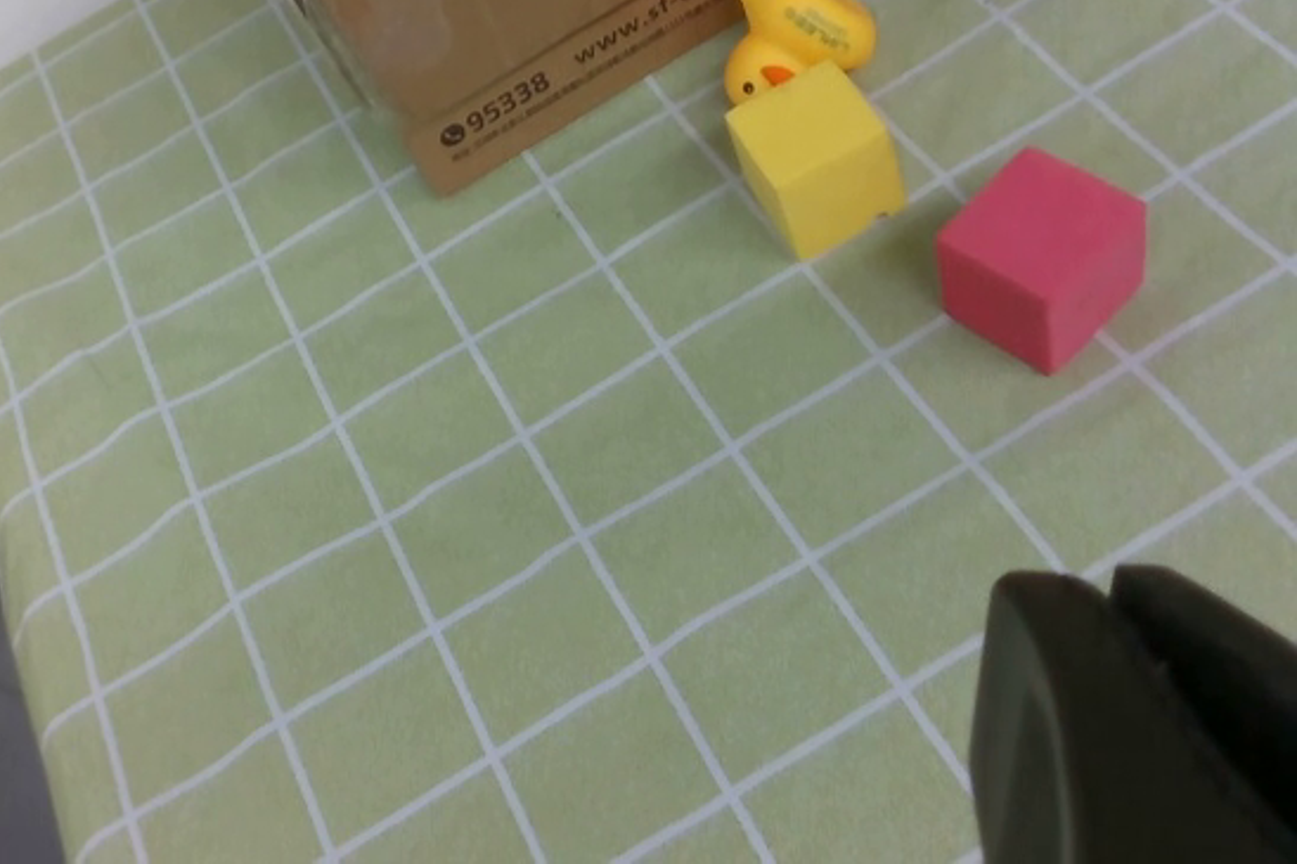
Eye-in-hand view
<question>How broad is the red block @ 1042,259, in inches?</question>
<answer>2.1 in or so.</answer>
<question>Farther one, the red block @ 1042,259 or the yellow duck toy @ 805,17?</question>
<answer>The yellow duck toy.</answer>
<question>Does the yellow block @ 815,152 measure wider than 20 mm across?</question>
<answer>Yes.</answer>
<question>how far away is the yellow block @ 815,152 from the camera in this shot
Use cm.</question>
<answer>Close to 41.3 cm.</answer>
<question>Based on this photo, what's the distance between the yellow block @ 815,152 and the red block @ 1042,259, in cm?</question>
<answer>7.3 cm or so.</answer>
